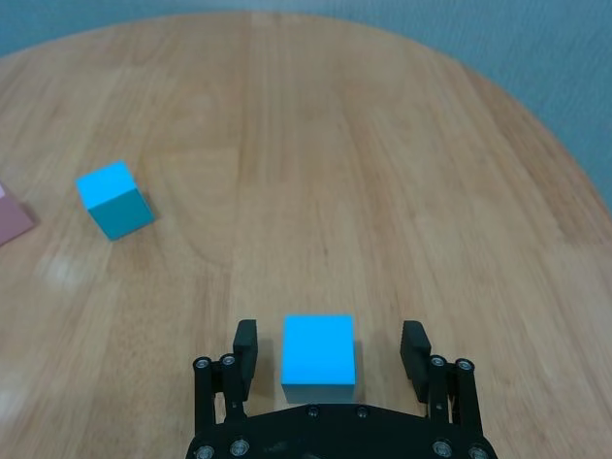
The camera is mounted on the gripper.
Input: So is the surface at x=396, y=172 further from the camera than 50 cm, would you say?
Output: No
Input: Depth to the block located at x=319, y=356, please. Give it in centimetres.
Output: 15.2
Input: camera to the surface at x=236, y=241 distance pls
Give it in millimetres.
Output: 228
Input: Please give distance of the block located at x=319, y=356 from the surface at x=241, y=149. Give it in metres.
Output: 0.176
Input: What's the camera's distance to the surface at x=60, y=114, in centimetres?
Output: 32.1
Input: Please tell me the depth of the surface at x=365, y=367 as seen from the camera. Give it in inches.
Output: 7.0
